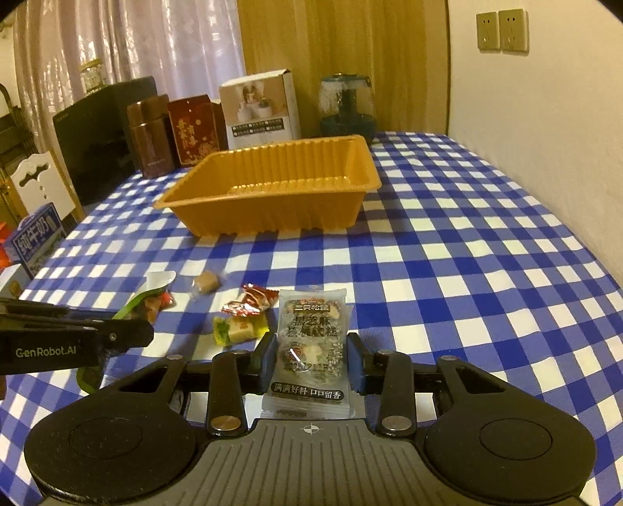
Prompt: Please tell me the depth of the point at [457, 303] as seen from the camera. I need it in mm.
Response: 238

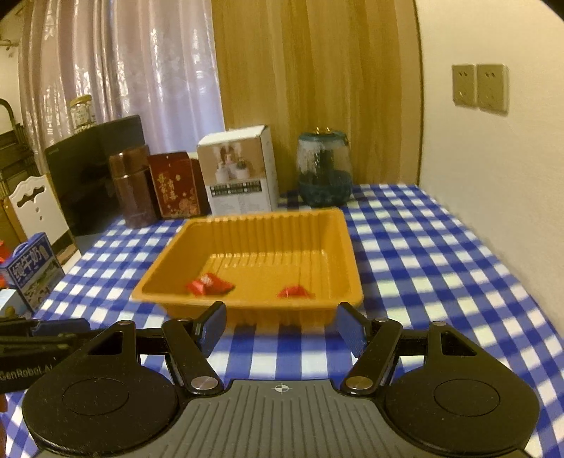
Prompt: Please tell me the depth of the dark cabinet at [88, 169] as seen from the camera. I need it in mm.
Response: 696

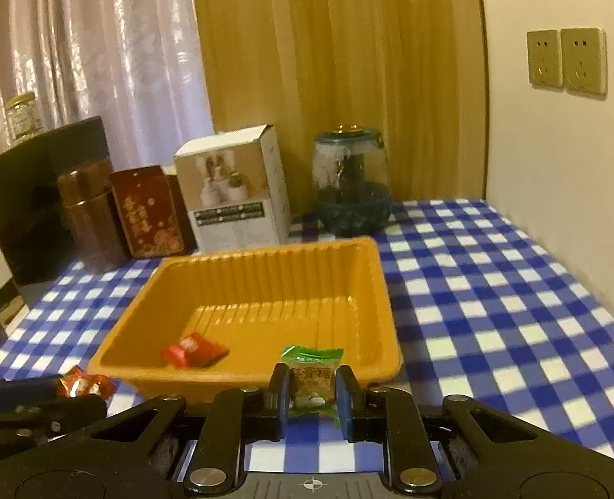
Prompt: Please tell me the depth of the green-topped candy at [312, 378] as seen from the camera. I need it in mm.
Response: 129

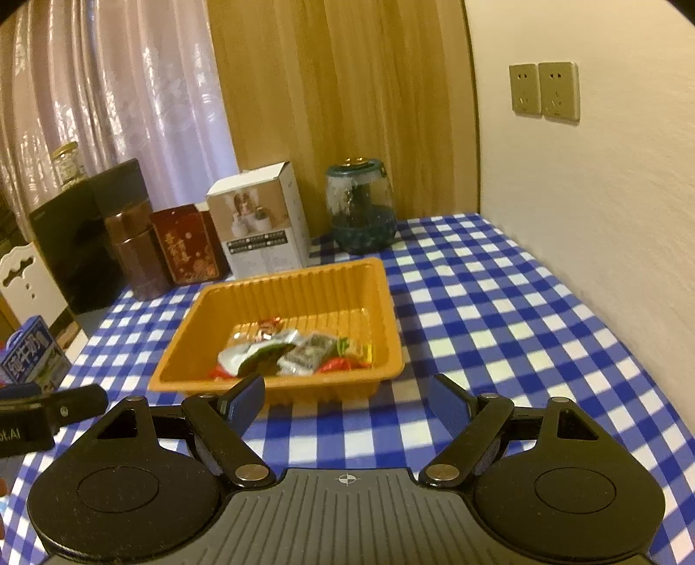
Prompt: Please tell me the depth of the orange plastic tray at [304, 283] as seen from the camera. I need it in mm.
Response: 457

